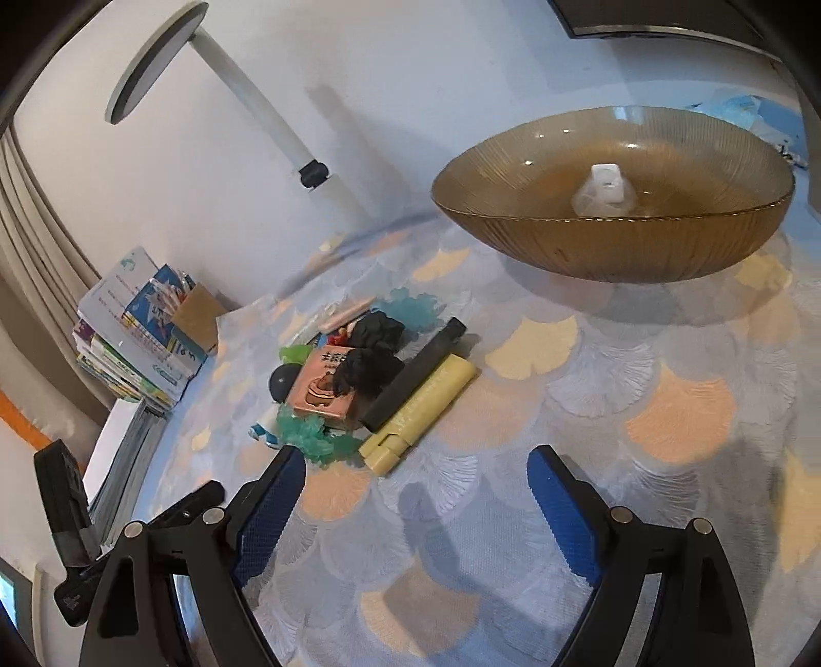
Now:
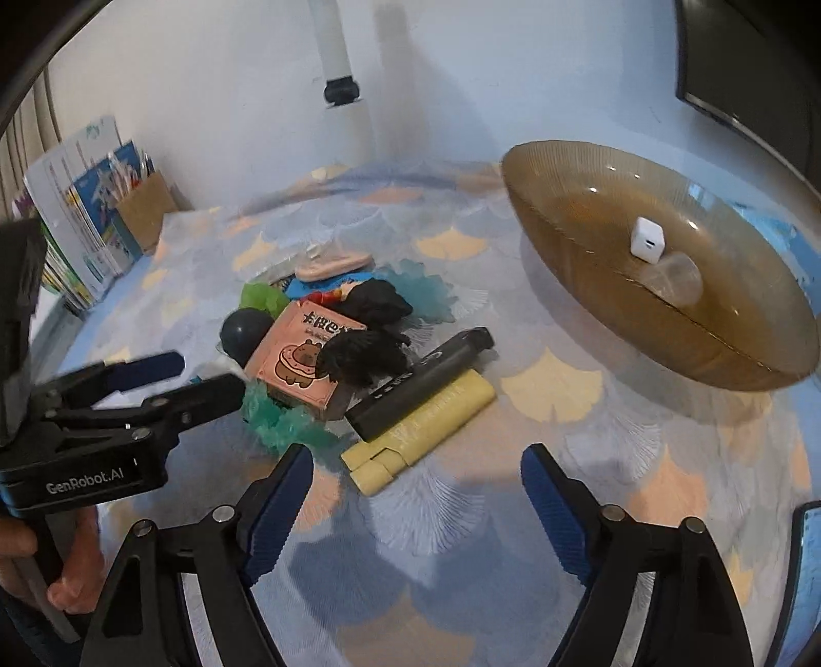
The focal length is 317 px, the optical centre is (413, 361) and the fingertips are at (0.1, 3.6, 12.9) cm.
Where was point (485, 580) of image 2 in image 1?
[485, 534]
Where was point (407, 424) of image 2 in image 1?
[403, 411]
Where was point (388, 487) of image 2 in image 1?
[398, 467]
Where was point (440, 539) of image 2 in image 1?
[441, 502]
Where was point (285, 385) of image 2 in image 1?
[313, 408]
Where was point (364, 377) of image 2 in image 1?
[376, 389]
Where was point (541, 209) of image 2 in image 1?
[472, 207]
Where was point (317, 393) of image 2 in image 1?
[337, 408]
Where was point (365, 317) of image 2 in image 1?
[368, 343]
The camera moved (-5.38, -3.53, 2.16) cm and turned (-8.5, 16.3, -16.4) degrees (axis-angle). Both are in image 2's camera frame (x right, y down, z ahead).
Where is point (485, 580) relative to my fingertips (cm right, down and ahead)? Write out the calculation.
In image 1: (485, 534)
Lens distortion: too large to triangulate
Depth by eye: about 10.6 cm
Right of the camera: about 3.0 cm
Down from the camera: about 9.1 cm
Offset = (right, down, depth) - fingertips = (3.0, 9.1, 10.6) - (0.1, 3.6, 12.9) = (2.9, 5.5, -2.3) cm
Between the fingers? no
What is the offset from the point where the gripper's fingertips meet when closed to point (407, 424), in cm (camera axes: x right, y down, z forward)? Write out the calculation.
In image 1: (403, 411)
Lens distortion: small
Without the rotation = (403, 411) rotated by (8.5, -16.3, 16.4) degrees = (303, 347)
Disparity in x = 303 - 407 = -104 px
Pixels from centre = 303 - 413 = -110 px
Depth = (focal length * move right - pixels from centre * move ahead) / disparity = (317 * (-5.38) - (-110) * 2.16) / (-104) = (-1705.46 - (-237.6)) / (-104) = -1467.86 / (-104) = 14.1 cm
Right of the camera = (x - centre x) * depth / focal length = (407 - 413) * 14.1 / 317 = -0.3 cm
Down from the camera = (y - centre y) * depth / focal length = (424 - 361) * 14.1 / 317 = 2.8 cm
Offset = (right, down, depth) - fingertips = (-0.3, 2.8, 14.1) - (0.1, 3.6, 12.9) = (-0.4, -0.8, 1.2) cm
Between the fingers? maybe
